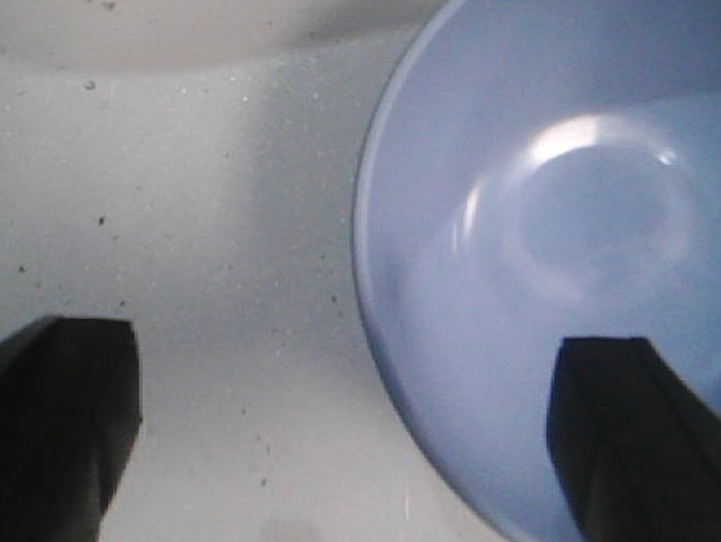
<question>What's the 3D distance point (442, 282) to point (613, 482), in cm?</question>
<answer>12.3</answer>
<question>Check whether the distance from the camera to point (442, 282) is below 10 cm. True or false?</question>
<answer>False</answer>
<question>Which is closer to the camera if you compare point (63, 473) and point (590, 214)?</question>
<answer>point (63, 473)</answer>
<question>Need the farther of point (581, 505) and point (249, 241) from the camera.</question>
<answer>point (249, 241)</answer>
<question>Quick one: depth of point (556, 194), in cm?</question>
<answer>21.4</answer>
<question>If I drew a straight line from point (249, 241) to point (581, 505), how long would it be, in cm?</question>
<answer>13.3</answer>
